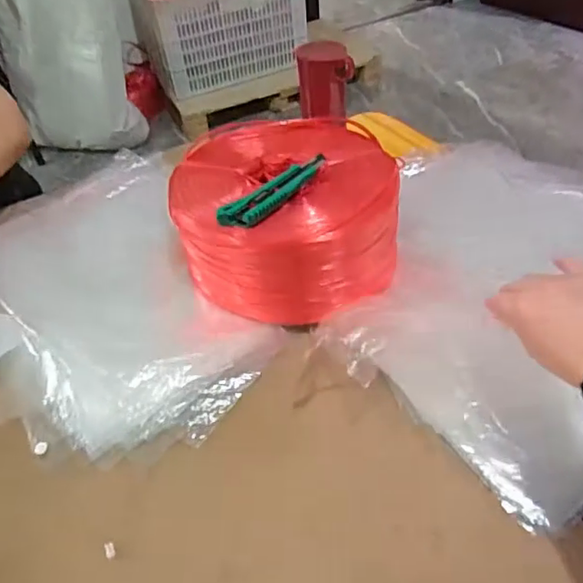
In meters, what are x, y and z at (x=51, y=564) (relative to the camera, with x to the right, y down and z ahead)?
(-0.215, 0.245, 0.506)

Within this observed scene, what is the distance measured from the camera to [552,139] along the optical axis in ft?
5.850

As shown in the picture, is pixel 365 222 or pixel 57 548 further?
pixel 365 222

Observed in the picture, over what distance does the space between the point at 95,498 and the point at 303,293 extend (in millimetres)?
309

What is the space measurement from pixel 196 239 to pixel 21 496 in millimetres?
318

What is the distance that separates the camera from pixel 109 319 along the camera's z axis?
0.692 meters

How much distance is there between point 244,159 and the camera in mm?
705

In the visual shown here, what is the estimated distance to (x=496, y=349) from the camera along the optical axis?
55.7cm

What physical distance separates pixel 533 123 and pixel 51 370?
5.799 ft

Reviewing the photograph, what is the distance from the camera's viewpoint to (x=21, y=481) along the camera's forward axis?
55.7 centimetres

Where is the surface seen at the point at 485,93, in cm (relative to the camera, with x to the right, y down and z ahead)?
(72.3, -73.7, 210.7)

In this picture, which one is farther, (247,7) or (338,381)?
(247,7)

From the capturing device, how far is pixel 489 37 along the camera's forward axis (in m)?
2.295

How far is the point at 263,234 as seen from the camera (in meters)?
0.638

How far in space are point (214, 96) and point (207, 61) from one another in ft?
0.414

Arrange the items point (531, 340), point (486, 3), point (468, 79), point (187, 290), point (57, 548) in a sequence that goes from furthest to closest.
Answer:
point (486, 3)
point (468, 79)
point (187, 290)
point (57, 548)
point (531, 340)

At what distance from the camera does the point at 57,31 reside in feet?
5.845

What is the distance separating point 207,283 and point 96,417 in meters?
0.209

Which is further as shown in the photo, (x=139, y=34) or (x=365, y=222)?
(x=139, y=34)

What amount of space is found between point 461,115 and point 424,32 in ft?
2.170

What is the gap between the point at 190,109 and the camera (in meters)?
2.168

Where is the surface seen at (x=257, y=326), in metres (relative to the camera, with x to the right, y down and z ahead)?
(-0.039, 0.041, 0.653)

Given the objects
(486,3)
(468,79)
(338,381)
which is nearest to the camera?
(338,381)
